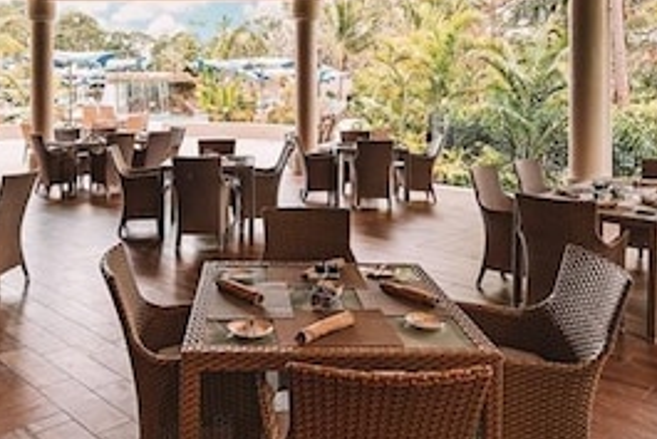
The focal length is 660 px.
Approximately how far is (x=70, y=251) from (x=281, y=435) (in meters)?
4.80

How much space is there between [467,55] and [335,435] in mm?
11422

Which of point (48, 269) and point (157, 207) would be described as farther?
point (157, 207)

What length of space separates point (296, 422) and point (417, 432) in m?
0.32

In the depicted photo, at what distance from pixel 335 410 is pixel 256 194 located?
195 inches

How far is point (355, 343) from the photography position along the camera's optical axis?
2432mm

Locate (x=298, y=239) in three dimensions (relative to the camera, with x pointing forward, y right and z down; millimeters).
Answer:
(3816, -191, 88)

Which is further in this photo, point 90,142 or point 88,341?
point 90,142

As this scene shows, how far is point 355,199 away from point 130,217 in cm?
313

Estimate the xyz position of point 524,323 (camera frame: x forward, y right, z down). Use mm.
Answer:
(3117, 836, 423)

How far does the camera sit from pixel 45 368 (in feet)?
13.0

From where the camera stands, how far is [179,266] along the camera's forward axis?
6.17 m

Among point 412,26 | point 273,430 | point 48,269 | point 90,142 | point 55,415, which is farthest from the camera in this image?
point 412,26

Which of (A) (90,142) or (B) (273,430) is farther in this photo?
(A) (90,142)

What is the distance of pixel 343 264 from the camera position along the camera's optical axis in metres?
3.35

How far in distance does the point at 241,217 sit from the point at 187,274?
1.33 meters

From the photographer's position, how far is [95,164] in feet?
32.2

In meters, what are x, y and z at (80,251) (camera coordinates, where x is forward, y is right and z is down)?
(6.54, -2.52, 0.30)

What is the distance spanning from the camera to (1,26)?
27602mm

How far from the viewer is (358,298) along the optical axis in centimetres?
293

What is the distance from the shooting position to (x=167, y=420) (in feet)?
8.28

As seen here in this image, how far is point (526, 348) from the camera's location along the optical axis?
123 inches

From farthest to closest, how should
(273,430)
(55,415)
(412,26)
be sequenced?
(412,26) > (55,415) > (273,430)
